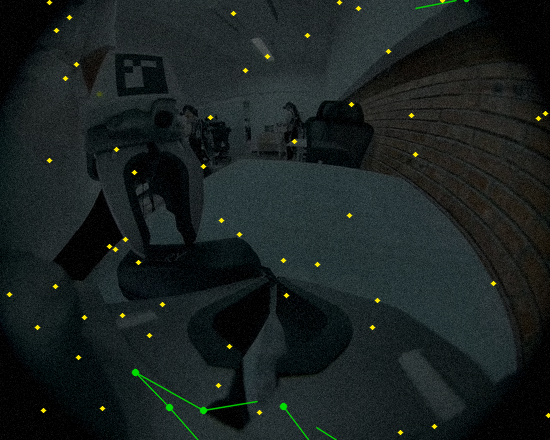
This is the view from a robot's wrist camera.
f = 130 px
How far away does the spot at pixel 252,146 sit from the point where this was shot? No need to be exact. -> 358 cm
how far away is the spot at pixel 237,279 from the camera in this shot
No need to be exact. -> 10 cm
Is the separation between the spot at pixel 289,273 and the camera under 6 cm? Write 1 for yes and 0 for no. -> 0
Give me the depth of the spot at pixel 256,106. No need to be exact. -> 310 cm
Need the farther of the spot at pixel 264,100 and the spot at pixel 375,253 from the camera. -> the spot at pixel 264,100
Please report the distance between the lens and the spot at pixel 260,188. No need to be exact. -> 33 cm
